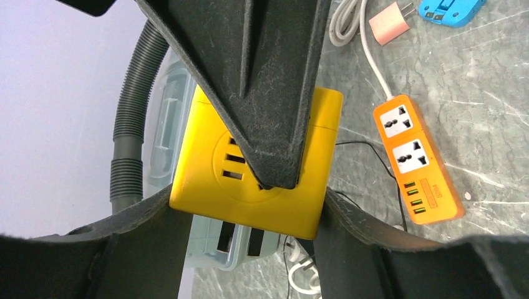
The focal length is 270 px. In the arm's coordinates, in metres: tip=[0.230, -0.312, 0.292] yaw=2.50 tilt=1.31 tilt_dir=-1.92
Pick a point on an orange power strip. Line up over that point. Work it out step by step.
Orange power strip: at (430, 197)
Spot straight below the gripper: (415, 210)
Error right in the picture ≈ 0.018 m
Error up in the picture ≈ 0.014 m
Picture right, in the arm's axes = (cos(yaw), sin(yaw)) = (cos(2.50), sin(2.50)) = (-0.801, 0.598)
Picture up, in the arm's axes = (-sin(yaw), cos(yaw)) = (-0.598, -0.801)
Move = error right · picture right + error up · picture up = 0.018 · (-0.801, 0.598) + 0.014 · (-0.598, -0.801) = (-0.023, 0.000) m
Goal = tip + move = (0.230, -0.312) + (-0.023, 0.000) = (0.207, -0.312) m
Distance to move = √((-0.023)² + 0.000²) = 0.023 m
Lined up already (within 0.02 m)? 0.023 ≥ 0.02, so no
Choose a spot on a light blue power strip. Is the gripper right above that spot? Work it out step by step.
Light blue power strip: at (450, 12)
Spot straight below the gripper: (415, 210)
Error right in the picture ≈ 0.073 m
Error up in the picture ≈ 0.238 m
Picture right, in the arm's axes = (cos(yaw), sin(yaw)) = (cos(2.50), sin(2.50)) = (-0.801, 0.598)
Picture up, in the arm's axes = (-sin(yaw), cos(yaw)) = (-0.598, -0.801)
Move = error right · picture right + error up · picture up = 0.073 · (-0.801, 0.598) + 0.238 · (-0.598, -0.801) = (-0.201, -0.147) m
Goal = tip + move = (0.230, -0.312) + (-0.201, -0.147) = (0.029, -0.459) m
Distance to move = √((-0.201)² + (-0.147)²) = 0.249 m
Lined up (within 0.02 m)? 0.249 ≥ 0.02, so no
